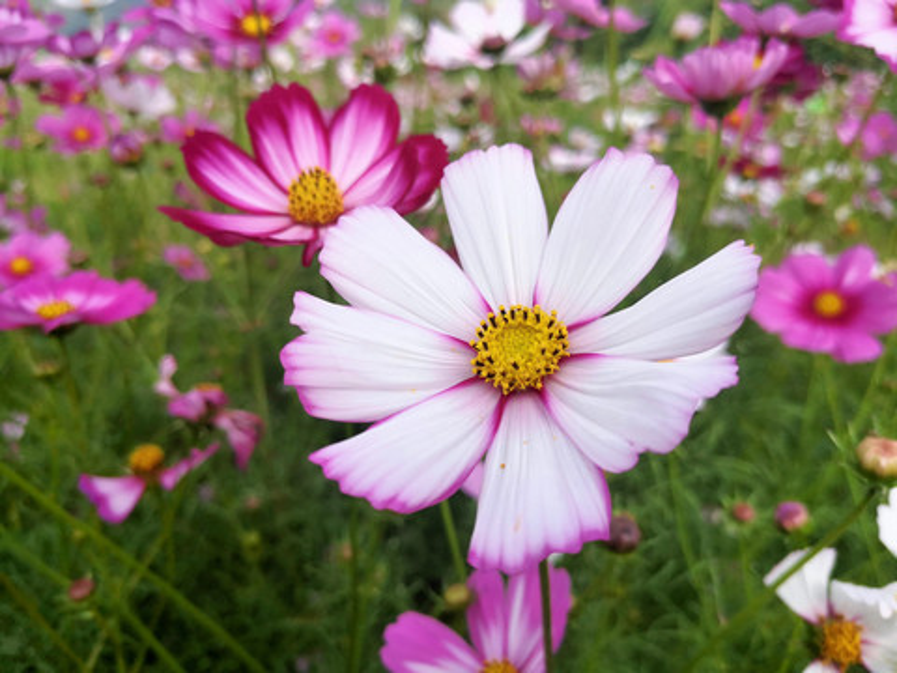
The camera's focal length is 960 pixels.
wondering how long the dark pink flower near (311, 167) is
Reply in plain English.
6.1cm, roughly.
wondering how long the white petal near (630, 402) is
Reply in plain English.
2.7cm, roughly.
hey which is further back, the dark pink flower near (311, 167) or the white petal near (630, 402)
Reply in plain English.
The more distant is the dark pink flower.
Ignore everything else; how wide is the flower disc florets near (520, 348)? Reply in plain English.
1.5cm
I'm wondering whether the white petal near (630, 402) is less wide than 4cm. Return a boolean.
true
